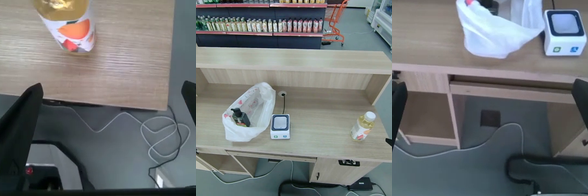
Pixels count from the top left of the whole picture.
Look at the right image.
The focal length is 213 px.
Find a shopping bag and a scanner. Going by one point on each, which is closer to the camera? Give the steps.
Shopping bag: at (498, 21), depth ≈ 44.8 cm
Scanner: at (564, 32), depth ≈ 50.0 cm
Compare the depths: 44.8 < 50.0
Answer: shopping bag
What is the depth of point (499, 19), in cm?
44.2
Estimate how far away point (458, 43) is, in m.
0.552
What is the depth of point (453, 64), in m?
0.509
